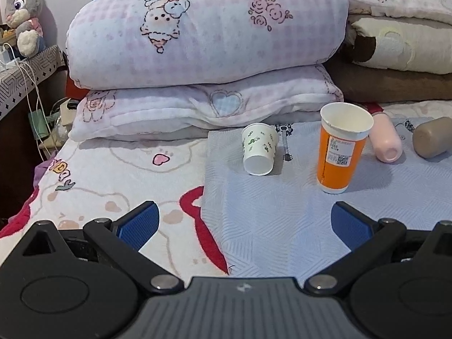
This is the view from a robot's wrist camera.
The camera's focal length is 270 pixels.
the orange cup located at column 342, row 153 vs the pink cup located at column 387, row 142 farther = pink cup
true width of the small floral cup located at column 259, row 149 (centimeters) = 6
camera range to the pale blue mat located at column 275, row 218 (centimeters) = 41
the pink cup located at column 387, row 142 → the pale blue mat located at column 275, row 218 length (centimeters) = 26
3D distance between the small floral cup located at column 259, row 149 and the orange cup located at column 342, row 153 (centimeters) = 15
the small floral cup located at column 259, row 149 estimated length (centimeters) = 10
